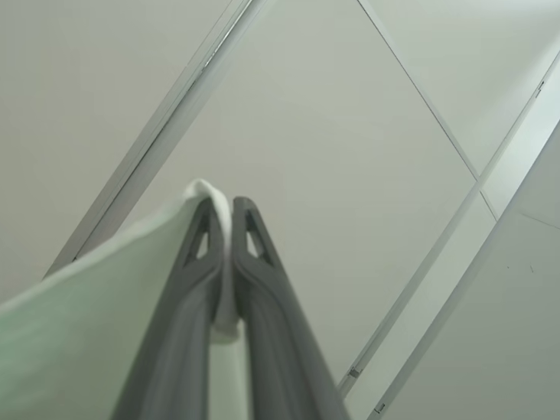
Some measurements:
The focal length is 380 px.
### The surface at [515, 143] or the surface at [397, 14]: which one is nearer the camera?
Of the surface at [515, 143] and the surface at [397, 14], nearest the camera position is the surface at [397, 14].

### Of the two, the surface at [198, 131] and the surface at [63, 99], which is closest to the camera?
Between the surface at [198, 131] and the surface at [63, 99], the one closer to the camera is the surface at [63, 99].

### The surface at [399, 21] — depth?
In camera coordinates, the surface at [399, 21] has a depth of 79.8 centimeters.

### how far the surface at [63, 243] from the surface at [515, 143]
The surface at [63, 243] and the surface at [515, 143] sit about 126.0 centimeters from each other.

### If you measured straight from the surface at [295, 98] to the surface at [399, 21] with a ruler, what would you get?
The straight-line distance between the surface at [295, 98] and the surface at [399, 21] is 29.2 centimeters.

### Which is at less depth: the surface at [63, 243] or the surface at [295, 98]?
Measured from the camera, the closer of the surface at [63, 243] and the surface at [295, 98] is the surface at [63, 243].

